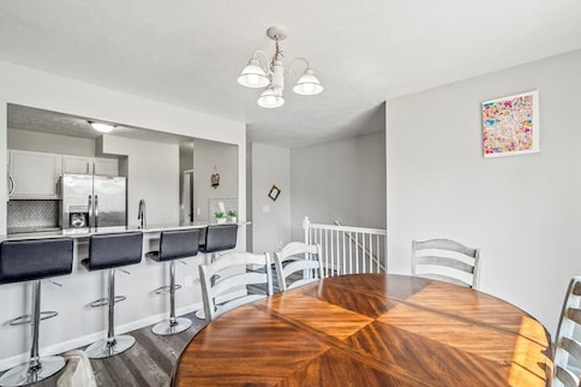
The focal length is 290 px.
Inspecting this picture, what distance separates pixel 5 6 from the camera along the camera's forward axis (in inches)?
70.2

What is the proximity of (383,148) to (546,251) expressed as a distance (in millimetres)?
2829

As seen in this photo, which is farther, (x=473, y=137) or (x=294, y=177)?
(x=294, y=177)

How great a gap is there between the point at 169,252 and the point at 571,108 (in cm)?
359

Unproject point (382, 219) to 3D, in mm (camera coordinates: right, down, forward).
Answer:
(1530, 434, 4851)

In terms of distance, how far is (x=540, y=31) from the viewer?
202 cm

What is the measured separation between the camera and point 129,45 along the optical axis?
2174 millimetres

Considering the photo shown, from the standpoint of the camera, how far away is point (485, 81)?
2.66 meters

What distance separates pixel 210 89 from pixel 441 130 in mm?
2322

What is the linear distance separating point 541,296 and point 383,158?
2895 millimetres

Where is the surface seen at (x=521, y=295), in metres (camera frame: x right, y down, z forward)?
(1.94, 0.85, 2.42)

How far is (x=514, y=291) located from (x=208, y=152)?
4.26m

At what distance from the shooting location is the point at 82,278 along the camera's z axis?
8.86ft

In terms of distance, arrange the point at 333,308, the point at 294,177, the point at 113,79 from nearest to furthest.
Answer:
the point at 333,308
the point at 113,79
the point at 294,177

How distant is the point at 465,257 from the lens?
2441 mm

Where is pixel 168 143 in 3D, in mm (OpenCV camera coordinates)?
(-2132, -867, 5238)

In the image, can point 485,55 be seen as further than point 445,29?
Yes

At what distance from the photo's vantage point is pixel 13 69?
2.46 meters

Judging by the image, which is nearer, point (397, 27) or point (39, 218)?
point (397, 27)

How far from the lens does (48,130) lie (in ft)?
14.4

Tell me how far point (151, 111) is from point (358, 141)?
11.0 ft

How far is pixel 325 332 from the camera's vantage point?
1.20 m

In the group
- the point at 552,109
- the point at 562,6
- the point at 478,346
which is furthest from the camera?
the point at 552,109
